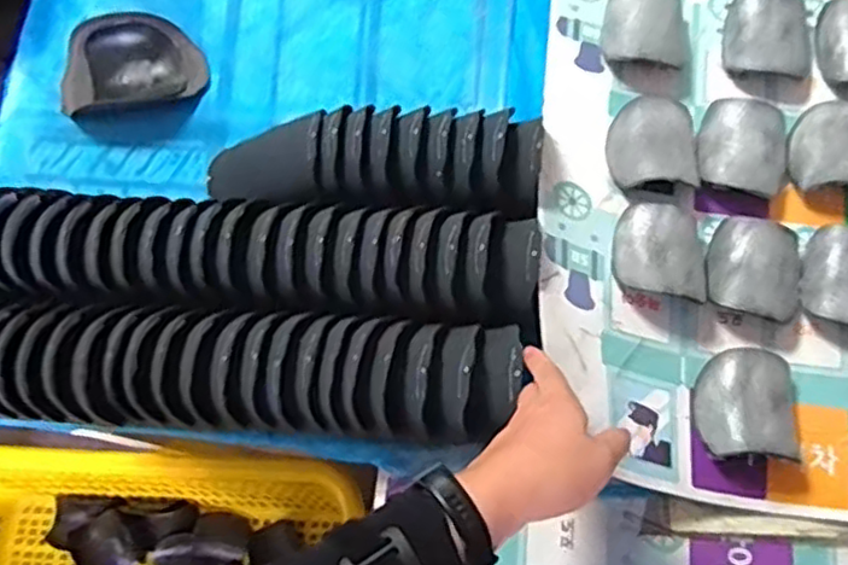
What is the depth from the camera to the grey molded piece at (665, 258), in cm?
67.7
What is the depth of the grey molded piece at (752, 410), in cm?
64.7
